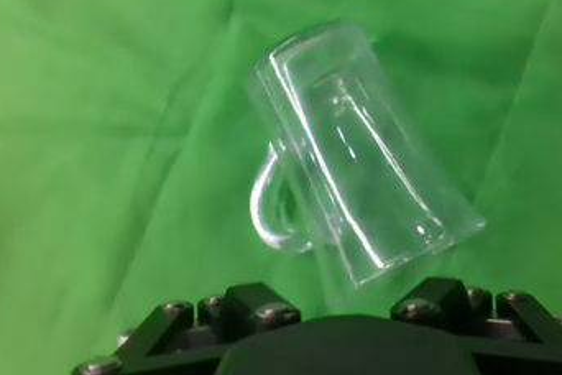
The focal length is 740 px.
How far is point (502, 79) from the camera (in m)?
0.404
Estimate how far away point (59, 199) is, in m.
0.456
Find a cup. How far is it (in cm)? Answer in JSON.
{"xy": [359, 201], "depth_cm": 41.3}
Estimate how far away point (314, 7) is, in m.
0.428
